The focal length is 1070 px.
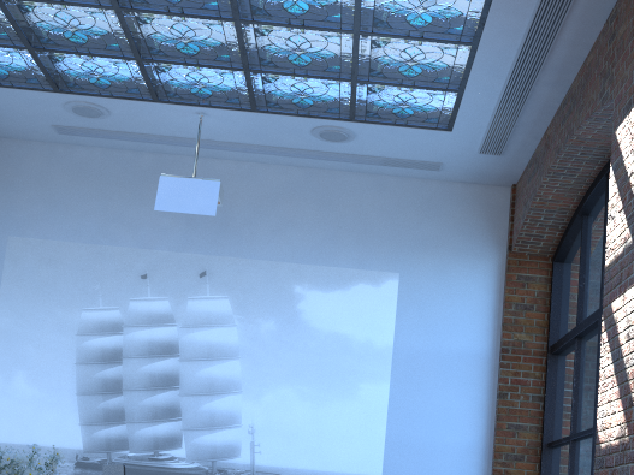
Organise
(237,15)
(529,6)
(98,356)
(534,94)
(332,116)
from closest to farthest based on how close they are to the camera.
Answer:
(529,6) < (237,15) < (534,94) < (332,116) < (98,356)

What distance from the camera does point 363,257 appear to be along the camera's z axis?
9497mm

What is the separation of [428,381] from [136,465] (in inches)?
103

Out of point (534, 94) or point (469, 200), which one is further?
point (469, 200)

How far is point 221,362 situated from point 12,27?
3.29m

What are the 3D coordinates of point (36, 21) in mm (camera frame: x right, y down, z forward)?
(-1866, -1435, 7412)

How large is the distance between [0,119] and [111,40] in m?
2.21

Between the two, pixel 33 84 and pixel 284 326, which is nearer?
pixel 33 84

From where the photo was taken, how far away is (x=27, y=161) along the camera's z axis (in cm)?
977

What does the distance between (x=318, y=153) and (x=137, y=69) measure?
1.89m

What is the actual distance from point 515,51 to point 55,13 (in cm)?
302

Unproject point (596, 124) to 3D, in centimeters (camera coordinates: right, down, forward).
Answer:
(179, -72, 684)

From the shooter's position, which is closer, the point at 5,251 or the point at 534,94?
the point at 534,94

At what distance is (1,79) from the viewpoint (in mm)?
8512

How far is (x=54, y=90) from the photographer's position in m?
8.59

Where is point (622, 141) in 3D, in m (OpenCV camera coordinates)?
(1.60, -0.51, 5.58)

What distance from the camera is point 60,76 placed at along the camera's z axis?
327 inches

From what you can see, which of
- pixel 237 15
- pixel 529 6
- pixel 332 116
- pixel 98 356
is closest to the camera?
pixel 529 6

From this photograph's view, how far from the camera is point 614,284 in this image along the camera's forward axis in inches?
213

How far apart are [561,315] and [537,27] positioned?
112 inches

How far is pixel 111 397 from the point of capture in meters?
9.21

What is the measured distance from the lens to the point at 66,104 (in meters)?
8.79

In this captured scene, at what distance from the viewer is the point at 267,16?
6957 mm
